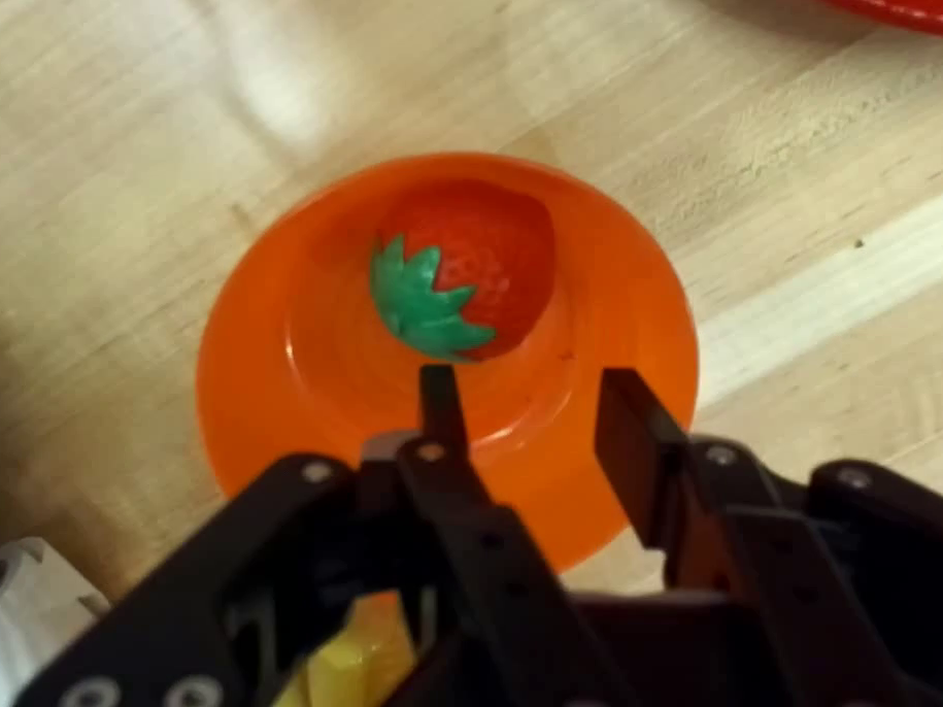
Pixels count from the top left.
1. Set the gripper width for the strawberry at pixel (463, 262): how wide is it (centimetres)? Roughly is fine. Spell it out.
Five centimetres
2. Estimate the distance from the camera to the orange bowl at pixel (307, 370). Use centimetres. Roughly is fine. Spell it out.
Twenty-two centimetres
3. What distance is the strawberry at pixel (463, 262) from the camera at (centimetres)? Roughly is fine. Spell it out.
Eighteen centimetres
